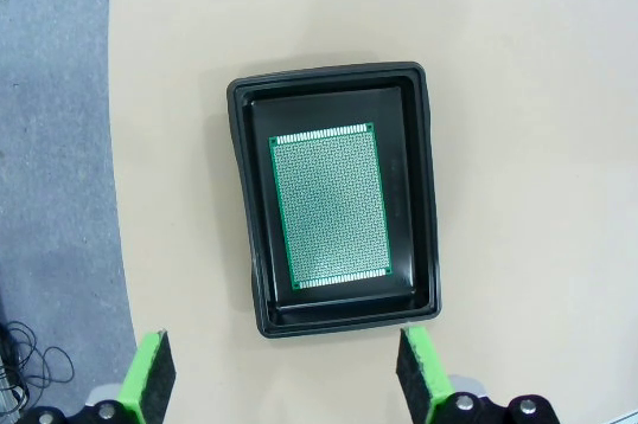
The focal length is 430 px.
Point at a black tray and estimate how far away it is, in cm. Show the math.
Pixel: (381, 94)
Edge pixels: (323, 67), (355, 328)
Apparent size = √((355 − 323)² + (328 − 67)²) = 263 px
Actual size ≈ 19.2 cm
Distance from the camera = focal length × actual size ÷ apparent size = 430 × 19.2 ÷ 263 = 31.4 cm
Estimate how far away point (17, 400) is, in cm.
122.5
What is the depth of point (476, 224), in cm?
32.7
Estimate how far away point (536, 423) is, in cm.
8.4
